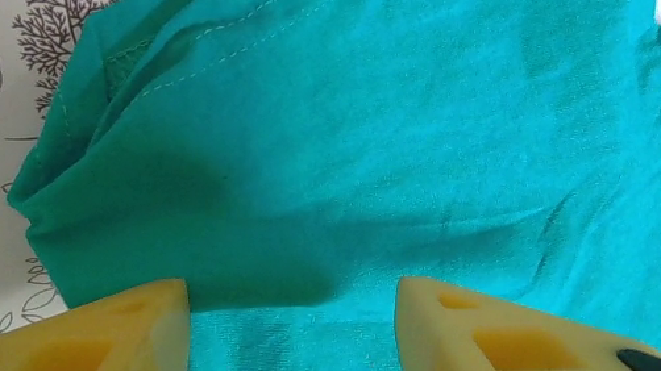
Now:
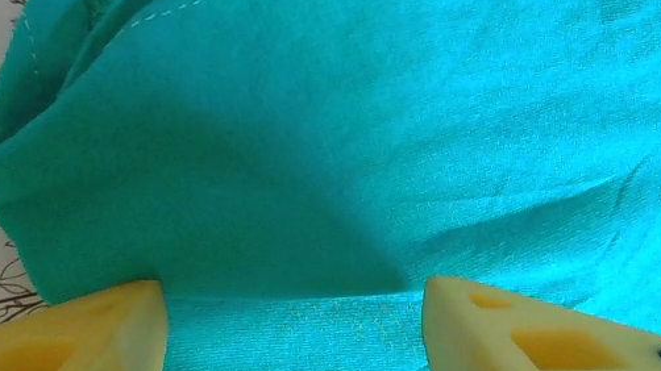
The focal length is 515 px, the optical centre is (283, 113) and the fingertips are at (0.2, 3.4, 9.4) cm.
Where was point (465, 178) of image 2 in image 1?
[418, 208]
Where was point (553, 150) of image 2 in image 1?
[490, 185]
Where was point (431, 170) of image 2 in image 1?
[389, 202]
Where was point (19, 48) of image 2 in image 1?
[54, 115]
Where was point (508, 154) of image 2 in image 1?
[452, 188]
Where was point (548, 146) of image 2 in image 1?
[485, 181]
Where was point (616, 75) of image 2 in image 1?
[546, 122]
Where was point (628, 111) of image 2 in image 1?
[556, 152]
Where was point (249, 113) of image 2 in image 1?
[239, 161]
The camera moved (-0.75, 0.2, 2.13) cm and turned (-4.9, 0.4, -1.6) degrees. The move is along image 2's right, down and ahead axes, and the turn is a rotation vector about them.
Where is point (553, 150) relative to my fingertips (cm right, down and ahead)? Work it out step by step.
Same point in image 1: (490, 185)
Lens distortion: small
With the camera's turn undone = (490, 185) rotated by (4.9, -0.4, 1.6) degrees = (483, 146)
Disparity in x = 483 - 553 = -70 px
Pixels from centre = 483 - 283 = 200 px
Depth = (focal length * move right - pixels from centre * move ahead) / disparity = (515 * (-0.75) - 200 * 2.13) / (-70) = (-386.25 - 426) / (-70) = -812.25 / (-70) = 11.6 cm
Right of the camera = (x - centre x) * depth / focal length = (553 - 283) * 11.6 / 515 = 6.1 cm
Down from the camera = (y - centre y) * depth / focal length = (150 - 113) * 11.6 / 515 = 0.8 cm
From the fingertips = (right, down, depth) - fingertips = (6.1, 0.8, 11.6) - (0.2, 3.4, 9.4) = (5.9, -2.6, 2.2) cm
Between the fingers? no
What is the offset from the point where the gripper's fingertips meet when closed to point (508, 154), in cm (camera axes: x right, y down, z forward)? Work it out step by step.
Same point in image 1: (452, 188)
Lens distortion: small
With the camera's turn undone = (452, 188) rotated by (4.9, -0.4, 1.6) degrees = (445, 148)
Disparity in x = 445 - 508 = -63 px
Pixels from centre = 445 - 283 = 162 px
Depth = (focal length * move right - pixels from centre * move ahead) / disparity = (515 * (-0.75) - 162 * 2.13) / (-63) = (-386.25 - 345.06) / (-63) = -731.31 / (-63) = 11.6 cm
Right of the camera = (x - centre x) * depth / focal length = (508 - 283) * 11.6 / 515 = 5.1 cm
Down from the camera = (y - centre y) * depth / focal length = (154 - 113) * 11.6 / 515 = 0.9 cm
From the fingertips = (right, down, depth) - fingertips = (5.1, 0.9, 11.6) - (0.2, 3.4, 9.4) = (4.9, -2.5, 2.2) cm
Between the fingers? no
